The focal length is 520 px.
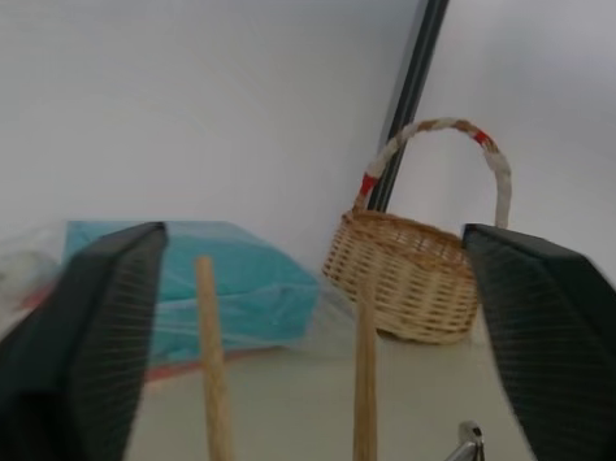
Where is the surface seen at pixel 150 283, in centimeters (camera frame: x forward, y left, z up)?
(9.2, 2.9, -1.0)

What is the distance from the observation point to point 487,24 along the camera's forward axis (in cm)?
83.7

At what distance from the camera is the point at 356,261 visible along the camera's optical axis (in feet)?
1.991

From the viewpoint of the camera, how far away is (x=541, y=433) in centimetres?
8.0

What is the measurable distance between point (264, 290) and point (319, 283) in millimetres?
78

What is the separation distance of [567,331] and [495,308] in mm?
22

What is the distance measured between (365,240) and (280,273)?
137 millimetres

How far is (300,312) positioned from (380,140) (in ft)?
1.648

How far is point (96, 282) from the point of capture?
72 mm

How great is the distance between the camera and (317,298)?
1.719 feet

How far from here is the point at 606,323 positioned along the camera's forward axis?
6.9 centimetres

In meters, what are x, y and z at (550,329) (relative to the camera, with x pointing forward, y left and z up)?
(0.076, -0.034, -0.014)

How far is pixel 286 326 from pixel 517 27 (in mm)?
662

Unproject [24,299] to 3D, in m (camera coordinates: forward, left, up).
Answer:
(0.421, 0.240, -0.059)

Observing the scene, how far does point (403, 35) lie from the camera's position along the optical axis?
0.862 meters

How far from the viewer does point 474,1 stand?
0.818 metres

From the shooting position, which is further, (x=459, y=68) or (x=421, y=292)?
(x=459, y=68)

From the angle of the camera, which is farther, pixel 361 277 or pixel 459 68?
pixel 459 68

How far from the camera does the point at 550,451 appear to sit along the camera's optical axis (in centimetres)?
7.8

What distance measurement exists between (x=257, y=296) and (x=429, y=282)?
216 millimetres
